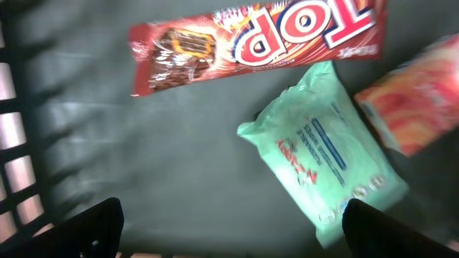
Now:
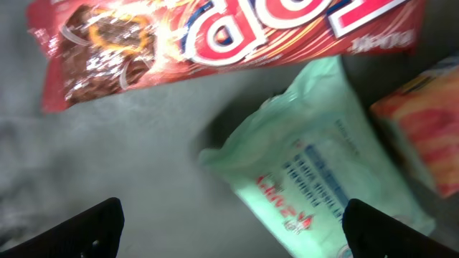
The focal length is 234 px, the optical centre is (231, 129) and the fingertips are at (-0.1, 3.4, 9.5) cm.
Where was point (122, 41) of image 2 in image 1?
[196, 49]
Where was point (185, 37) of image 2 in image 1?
[235, 47]
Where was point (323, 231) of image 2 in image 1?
[325, 185]
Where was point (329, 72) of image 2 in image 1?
[326, 71]
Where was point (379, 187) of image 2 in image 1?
[362, 151]
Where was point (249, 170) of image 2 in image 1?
[273, 136]
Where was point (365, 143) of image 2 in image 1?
[351, 119]
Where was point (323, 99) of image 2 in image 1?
[322, 89]
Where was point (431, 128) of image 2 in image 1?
[393, 106]
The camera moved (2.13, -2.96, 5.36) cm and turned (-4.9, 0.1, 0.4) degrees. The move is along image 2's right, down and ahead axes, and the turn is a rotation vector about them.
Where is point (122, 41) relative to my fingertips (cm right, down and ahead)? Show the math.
In image 1: (196, 49)
Lens distortion: small
With the camera's turn undone = (196, 49) rotated by (4.9, -0.1, -0.4) degrees = (194, 26)
Shift in x = 194 - 122 = 72 px
Pixels from centre = 194 - 231 = -37 px
Depth = (focal length * move right - pixels from centre * move ahead) / shift = (234 * 2.13 - (-37) * 5.36) / 72 = (498.42 - (-198.32)) / 72 = 696.74 / 72 = 9.7 cm
Right of the camera = (x - centre x) * depth / focal length = (122 - 231) * 9.7 / 234 = -4.5 cm
Down from the camera = (y - centre y) * depth / focal length = (41 - 129) * 9.7 / 234 = -3.6 cm
From the fingertips = (right, down, depth) - fingertips = (-4.5, -3.6, 9.7) - (-0.1, 3.4, 9.5) = (-4.4, -7.0, 0.2) cm
Between the fingers? no
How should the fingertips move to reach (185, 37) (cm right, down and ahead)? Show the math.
In image 1: (235, 47)
Lens distortion: small
With the camera's turn undone = (235, 47) rotated by (4.9, -0.1, -0.4) degrees = (234, 24)
Shift in x = 234 - 185 = 49 px
Pixels from centre = 234 - 231 = 3 px
Depth = (focal length * move right - pixels from centre * move ahead) / shift = (234 * 2.13 - 3 * 5.36) / 49 = (498.42 - 16.08) / 49 = 482.34 / 49 = 9.8 cm
Right of the camera = (x - centre x) * depth / focal length = (185 - 231) * 9.8 / 234 = -1.9 cm
Down from the camera = (y - centre y) * depth / focal length = (37 - 129) * 9.8 / 234 = -3.9 cm
From the fingertips = (right, down, depth) - fingertips = (-1.9, -3.9, 9.8) - (-0.1, 3.4, 9.5) = (-1.8, -7.3, 0.3) cm
Between the fingers? no
